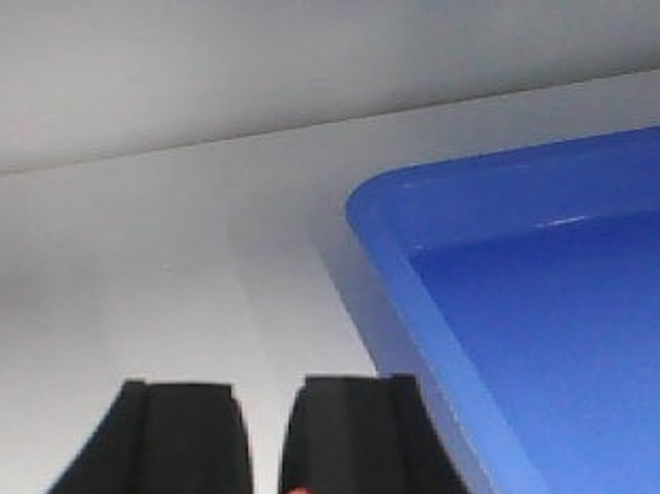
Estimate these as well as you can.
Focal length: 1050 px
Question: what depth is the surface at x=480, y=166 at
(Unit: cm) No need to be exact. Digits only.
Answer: 46

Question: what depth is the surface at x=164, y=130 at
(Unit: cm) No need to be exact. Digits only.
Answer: 57

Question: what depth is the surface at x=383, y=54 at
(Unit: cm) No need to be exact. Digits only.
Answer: 58

